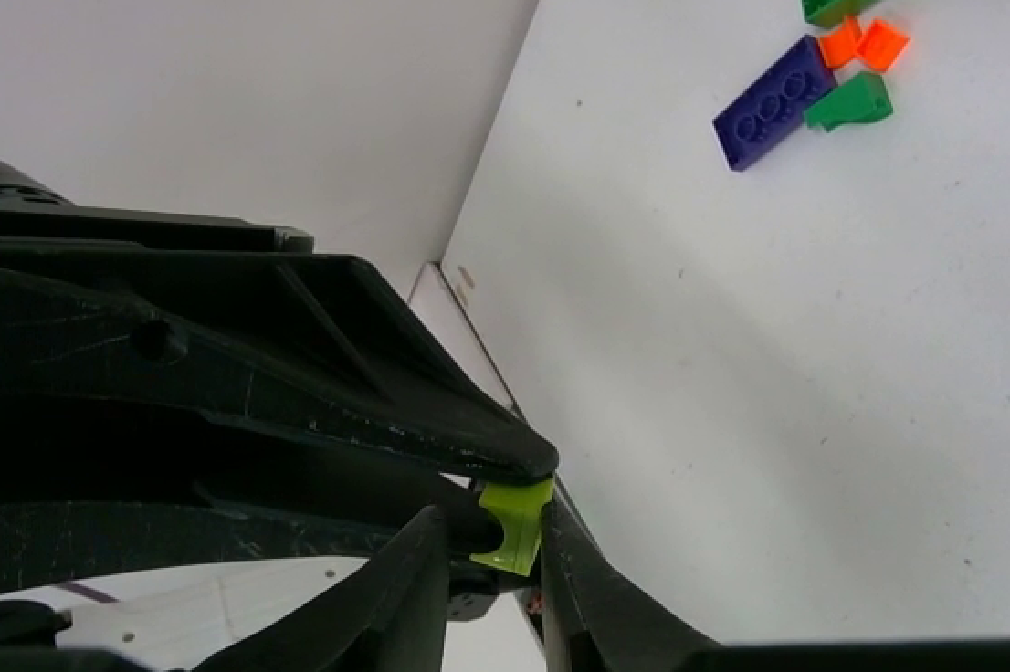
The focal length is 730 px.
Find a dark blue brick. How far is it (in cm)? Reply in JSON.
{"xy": [766, 115], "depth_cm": 36.1}
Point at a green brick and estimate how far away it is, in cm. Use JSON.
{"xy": [859, 99], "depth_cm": 31.6}
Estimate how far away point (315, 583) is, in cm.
46.8
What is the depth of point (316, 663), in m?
0.070
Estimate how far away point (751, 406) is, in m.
0.401
